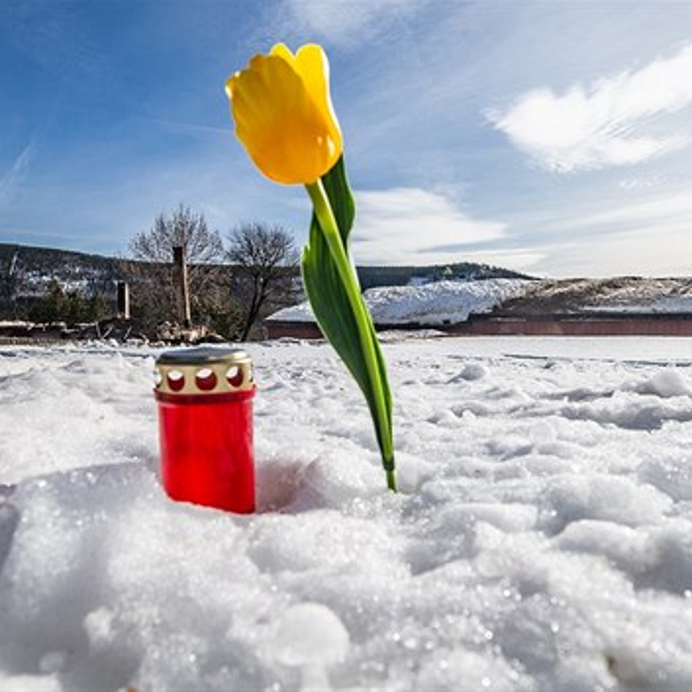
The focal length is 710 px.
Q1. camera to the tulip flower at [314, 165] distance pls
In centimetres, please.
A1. 47 cm from the camera.

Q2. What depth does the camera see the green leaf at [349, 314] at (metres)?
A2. That's 0.53 m.

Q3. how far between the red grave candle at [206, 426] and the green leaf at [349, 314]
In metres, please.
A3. About 0.14 m, straight-line.

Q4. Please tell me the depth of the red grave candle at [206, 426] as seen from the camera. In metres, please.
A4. Maybe 0.46 m.

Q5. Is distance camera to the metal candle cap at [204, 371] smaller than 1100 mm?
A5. yes

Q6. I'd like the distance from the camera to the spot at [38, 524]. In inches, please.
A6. Roughly 15 in from the viewpoint.

